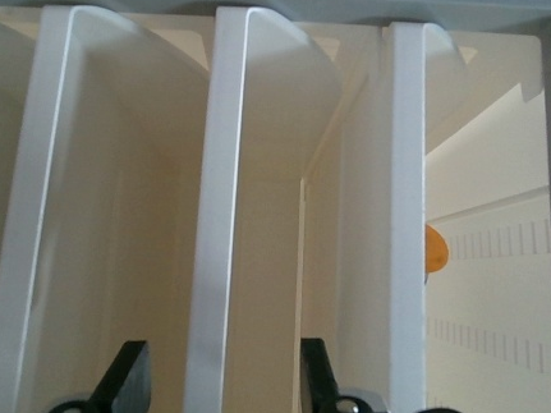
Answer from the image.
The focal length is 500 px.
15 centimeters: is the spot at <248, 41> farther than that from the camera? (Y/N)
Y
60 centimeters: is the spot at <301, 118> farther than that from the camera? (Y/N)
N
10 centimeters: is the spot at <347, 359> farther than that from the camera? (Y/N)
Y
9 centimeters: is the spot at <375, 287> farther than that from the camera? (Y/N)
Y
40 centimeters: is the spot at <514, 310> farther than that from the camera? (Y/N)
N
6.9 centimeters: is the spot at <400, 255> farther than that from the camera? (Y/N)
Y
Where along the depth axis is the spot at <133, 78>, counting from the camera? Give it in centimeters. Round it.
24
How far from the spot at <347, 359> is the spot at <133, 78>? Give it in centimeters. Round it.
17
